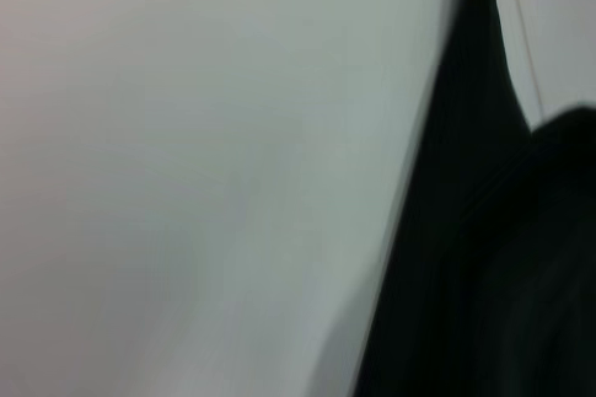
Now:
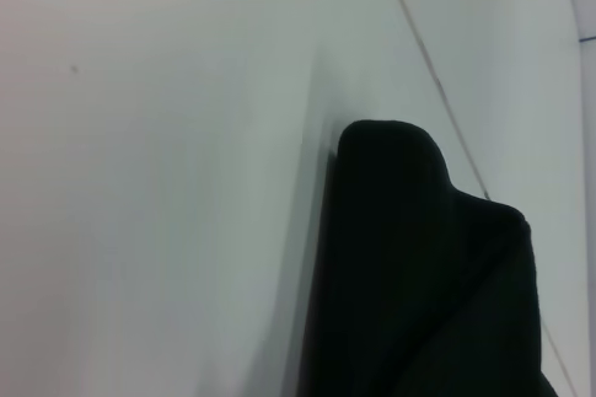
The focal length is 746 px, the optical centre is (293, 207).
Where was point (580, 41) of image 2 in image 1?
out of view
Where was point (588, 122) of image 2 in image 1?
out of view
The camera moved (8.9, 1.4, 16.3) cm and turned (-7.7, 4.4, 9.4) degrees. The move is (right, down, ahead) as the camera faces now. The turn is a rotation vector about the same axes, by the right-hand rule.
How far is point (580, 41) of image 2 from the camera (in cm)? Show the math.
Same point in image 1: out of view, so can't triangulate
Depth ≈ 108.7 cm
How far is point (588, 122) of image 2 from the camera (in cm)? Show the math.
Same point in image 1: out of view, so can't triangulate
Depth ≈ 103.2 cm
